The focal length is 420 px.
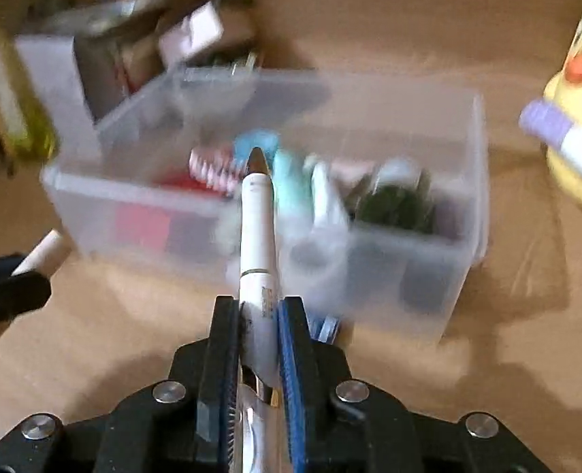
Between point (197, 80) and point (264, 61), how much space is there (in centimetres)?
11.9

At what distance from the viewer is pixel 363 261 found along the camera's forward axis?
18.7cm

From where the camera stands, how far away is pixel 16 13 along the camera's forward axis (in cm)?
38.3

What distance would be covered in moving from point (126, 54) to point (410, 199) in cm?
30.0

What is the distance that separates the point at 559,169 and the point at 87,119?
0.408 metres

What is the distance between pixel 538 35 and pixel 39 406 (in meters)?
0.472

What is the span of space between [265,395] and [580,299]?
215 mm

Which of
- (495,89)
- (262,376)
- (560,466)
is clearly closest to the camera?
(262,376)

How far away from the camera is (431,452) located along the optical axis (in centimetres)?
6.8

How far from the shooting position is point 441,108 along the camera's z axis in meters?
0.276

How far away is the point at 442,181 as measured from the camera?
12.16 inches

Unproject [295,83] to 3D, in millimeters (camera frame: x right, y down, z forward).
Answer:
(5, -115, 304)

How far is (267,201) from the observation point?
145 mm

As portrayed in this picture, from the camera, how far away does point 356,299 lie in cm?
21.1

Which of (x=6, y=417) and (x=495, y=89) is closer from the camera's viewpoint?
(x=6, y=417)

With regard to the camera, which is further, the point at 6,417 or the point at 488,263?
the point at 488,263

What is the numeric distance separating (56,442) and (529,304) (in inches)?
9.56

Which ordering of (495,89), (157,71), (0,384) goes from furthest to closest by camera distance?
(157,71)
(495,89)
(0,384)

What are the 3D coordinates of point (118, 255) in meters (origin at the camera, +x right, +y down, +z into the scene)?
(-0.119, 0.014, 0.274)

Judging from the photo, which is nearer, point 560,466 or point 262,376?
point 262,376

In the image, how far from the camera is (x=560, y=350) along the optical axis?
0.637 feet

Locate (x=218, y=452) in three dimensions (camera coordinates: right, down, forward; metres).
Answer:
(-0.012, 0.038, 0.067)

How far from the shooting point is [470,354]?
204 mm
